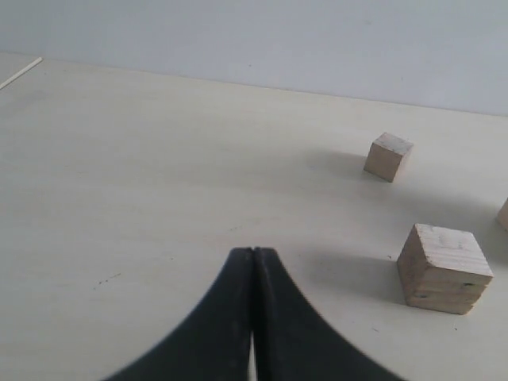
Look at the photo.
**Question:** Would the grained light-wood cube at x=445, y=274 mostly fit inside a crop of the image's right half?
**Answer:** yes

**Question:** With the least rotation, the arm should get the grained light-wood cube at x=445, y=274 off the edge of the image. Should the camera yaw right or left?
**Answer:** left

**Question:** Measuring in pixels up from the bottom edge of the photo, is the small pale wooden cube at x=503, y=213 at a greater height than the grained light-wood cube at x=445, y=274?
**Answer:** yes

